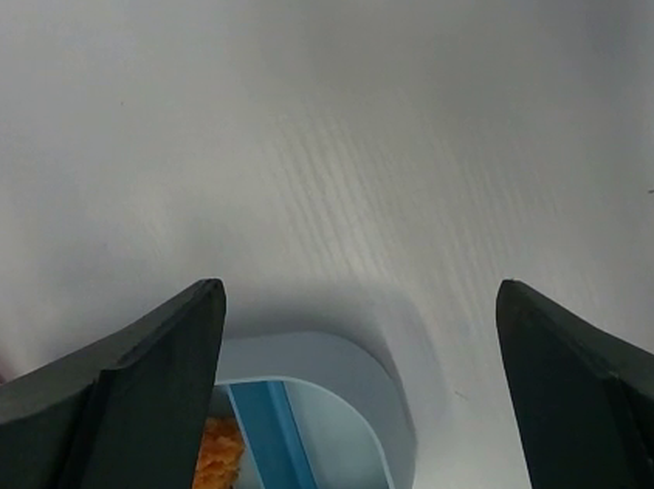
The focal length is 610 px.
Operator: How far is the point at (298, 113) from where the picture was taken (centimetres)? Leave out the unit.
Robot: 23.3
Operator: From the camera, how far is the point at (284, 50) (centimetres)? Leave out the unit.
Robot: 22.6
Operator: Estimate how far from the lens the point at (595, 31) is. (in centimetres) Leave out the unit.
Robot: 19.1
